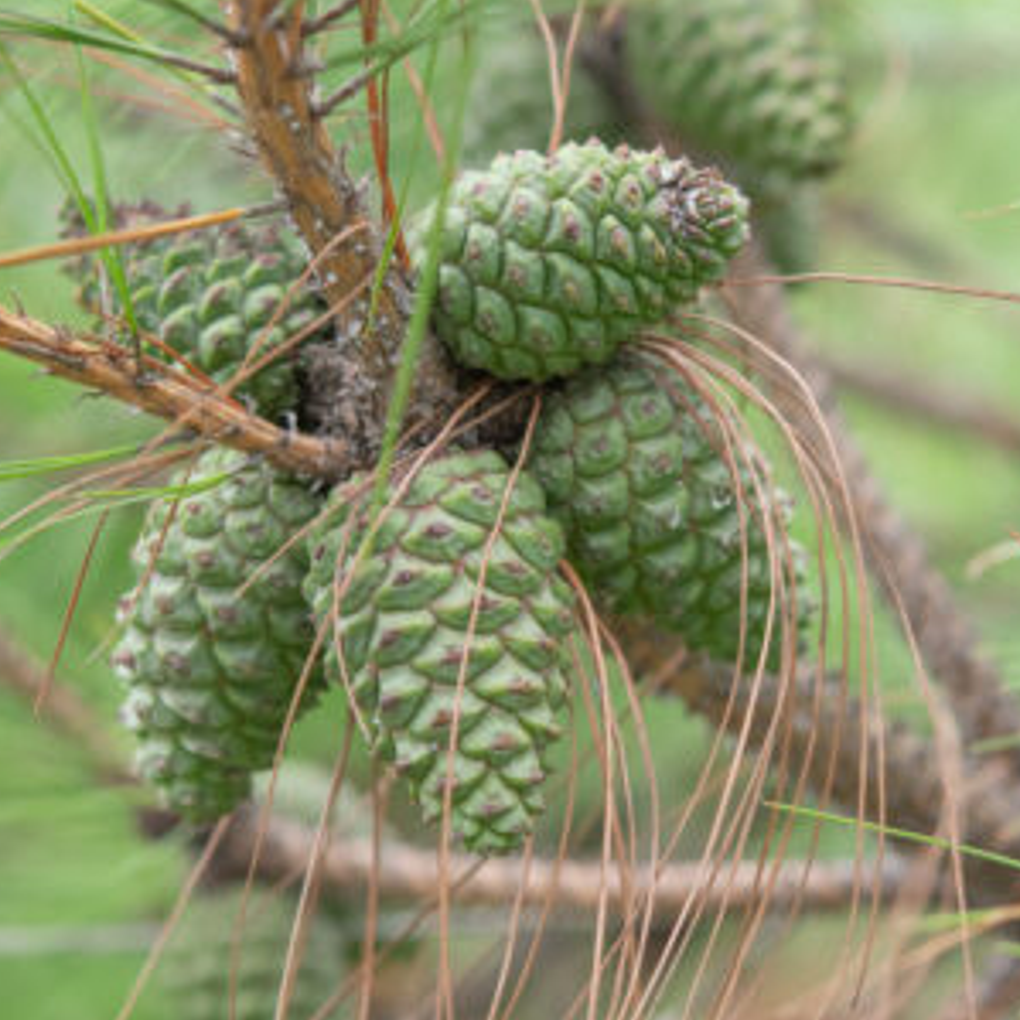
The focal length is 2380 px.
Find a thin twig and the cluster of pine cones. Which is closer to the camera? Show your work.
Thin twig: pixel (533, 875), depth ≈ 50.1 cm
Cluster of pine cones: pixel (465, 510), depth ≈ 37.6 cm
Comparison: 37.6 < 50.1
Closer: cluster of pine cones
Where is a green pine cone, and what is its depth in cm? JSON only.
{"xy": [455, 636], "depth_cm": 36.8}
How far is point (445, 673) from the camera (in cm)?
37.0
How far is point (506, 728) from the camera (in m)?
0.369
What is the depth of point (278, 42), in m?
0.350
